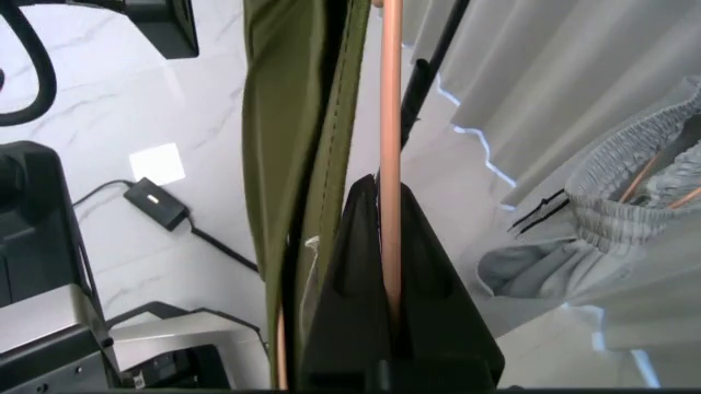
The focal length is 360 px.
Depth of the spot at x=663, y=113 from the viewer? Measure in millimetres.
roughly 357 millimetres
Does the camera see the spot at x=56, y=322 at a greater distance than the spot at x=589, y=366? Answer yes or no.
no
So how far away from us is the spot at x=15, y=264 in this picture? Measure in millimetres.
roughly 402 millimetres
